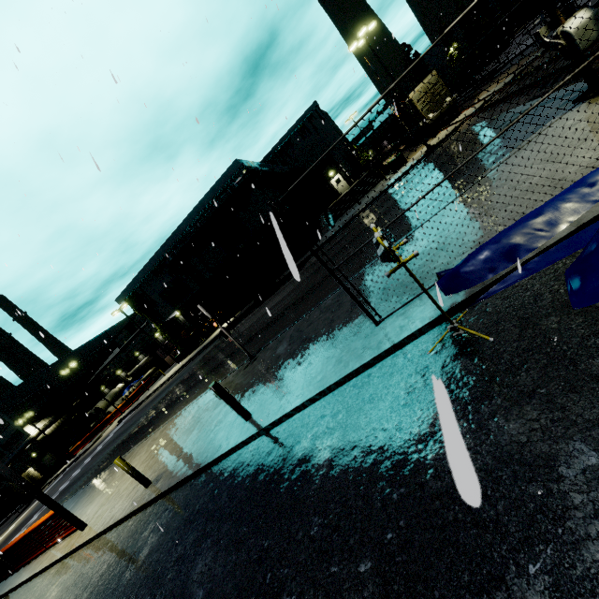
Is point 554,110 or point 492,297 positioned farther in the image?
point 554,110

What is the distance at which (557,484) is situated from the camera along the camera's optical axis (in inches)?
85.5

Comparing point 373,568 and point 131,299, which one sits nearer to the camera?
point 373,568

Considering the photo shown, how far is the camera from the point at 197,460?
732 centimetres

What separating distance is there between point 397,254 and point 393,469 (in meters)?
2.44

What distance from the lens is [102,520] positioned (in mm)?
9180

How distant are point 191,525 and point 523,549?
545 centimetres

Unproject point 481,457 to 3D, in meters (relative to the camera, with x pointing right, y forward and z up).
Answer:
(1.64, 2.70, -1.42)

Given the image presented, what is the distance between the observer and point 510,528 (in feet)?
7.13

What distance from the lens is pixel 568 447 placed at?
90.2 inches

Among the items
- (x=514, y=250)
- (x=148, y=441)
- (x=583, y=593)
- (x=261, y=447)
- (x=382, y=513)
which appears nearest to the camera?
(x=583, y=593)

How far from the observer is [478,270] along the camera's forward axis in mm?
4570

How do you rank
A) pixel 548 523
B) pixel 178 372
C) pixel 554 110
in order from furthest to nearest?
pixel 178 372 → pixel 554 110 → pixel 548 523

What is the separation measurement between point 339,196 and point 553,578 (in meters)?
42.5

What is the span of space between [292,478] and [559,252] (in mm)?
4815

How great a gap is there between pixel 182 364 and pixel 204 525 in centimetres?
3138

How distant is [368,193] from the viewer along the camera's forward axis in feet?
103

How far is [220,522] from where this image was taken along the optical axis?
15.9 ft

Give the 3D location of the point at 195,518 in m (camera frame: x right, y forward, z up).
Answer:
(-1.93, 5.53, -4.05)

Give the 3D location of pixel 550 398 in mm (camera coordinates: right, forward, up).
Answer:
(2234, 2662, -878)

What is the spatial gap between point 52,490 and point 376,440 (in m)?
43.5

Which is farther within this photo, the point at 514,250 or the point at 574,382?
the point at 514,250

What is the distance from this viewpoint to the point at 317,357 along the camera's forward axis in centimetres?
687
